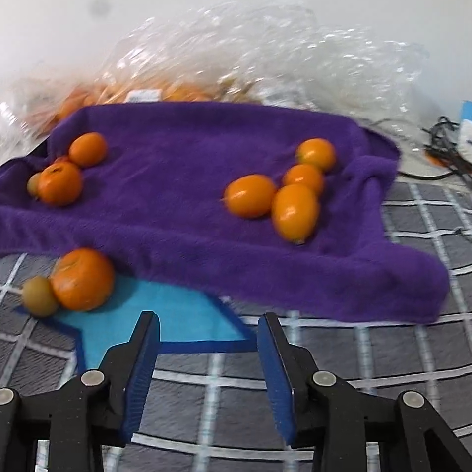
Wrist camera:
Prompt: Is the yellowish fruit @ 294,208 positioned on the right or on the left of the large orange mandarin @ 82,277, as seen in the image?
Response: right

Prompt: Is the width of the yellowish fruit @ 294,208 smaller than 6.6 centimeters? True or false?
Response: true

